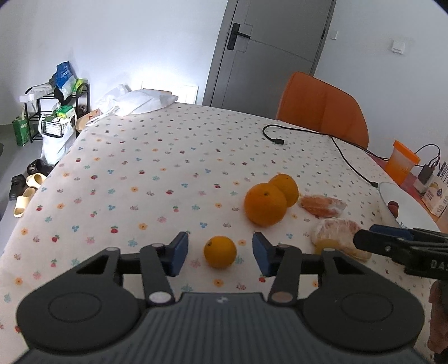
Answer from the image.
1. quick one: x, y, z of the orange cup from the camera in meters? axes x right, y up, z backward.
(0.502, 0.074, -0.434)
